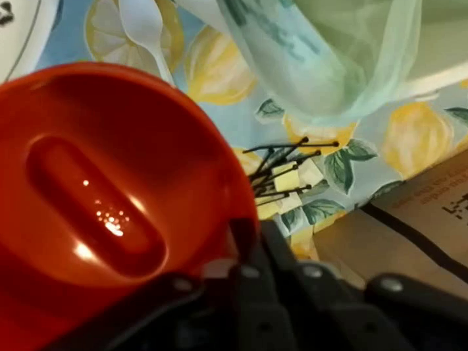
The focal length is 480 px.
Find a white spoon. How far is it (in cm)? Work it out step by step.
Position in the image: (140, 14)
Endpoints: (127, 36), (163, 27)
Size in pixels = √((163 − 127)² + (36 − 27)²) = 37 px
True size ≈ 2.8 cm
Depth = focal length × true size ÷ size in pixels = 480 × 2.8 ÷ 37 = 36.3 cm
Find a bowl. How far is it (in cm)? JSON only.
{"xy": [62, 221], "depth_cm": 20.7}
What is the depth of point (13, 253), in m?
0.196
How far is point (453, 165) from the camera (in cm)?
49.0
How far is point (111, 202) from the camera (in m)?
0.209
